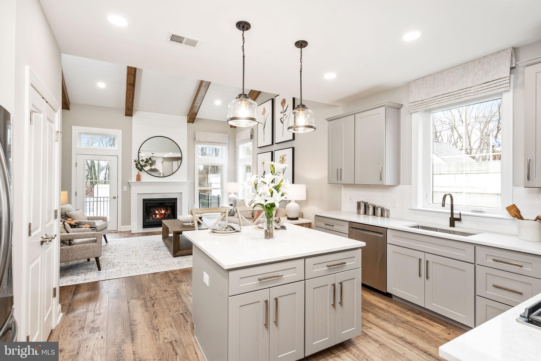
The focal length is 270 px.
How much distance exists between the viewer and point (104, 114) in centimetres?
662

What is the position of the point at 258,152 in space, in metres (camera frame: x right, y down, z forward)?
(-0.30, -0.69, 6.85)

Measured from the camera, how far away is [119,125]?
266 inches

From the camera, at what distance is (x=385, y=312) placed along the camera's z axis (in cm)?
283

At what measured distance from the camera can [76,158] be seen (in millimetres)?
6352

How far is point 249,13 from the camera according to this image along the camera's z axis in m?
2.11

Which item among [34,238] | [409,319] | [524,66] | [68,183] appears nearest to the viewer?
[34,238]

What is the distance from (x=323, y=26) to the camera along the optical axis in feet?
7.48

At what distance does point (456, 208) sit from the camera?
121 inches

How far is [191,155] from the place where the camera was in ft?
25.1

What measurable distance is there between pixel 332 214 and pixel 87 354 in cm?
313

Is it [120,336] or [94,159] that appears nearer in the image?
[120,336]

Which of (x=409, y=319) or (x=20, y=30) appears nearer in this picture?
(x=20, y=30)

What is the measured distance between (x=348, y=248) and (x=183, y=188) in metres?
6.08

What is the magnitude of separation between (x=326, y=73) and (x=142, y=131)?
5465 millimetres

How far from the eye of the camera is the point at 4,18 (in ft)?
4.23

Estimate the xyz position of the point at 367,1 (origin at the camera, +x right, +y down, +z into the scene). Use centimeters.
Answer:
(70, -129, 196)

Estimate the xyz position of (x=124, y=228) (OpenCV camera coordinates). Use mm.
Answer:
(-3723, 1229, 6887)

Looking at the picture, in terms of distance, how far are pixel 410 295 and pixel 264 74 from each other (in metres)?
3.00

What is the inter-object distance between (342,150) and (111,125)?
18.8ft

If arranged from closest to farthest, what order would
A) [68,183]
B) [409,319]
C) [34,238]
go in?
[34,238] < [409,319] < [68,183]

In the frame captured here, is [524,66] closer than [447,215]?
Yes

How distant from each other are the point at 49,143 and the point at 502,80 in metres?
4.15
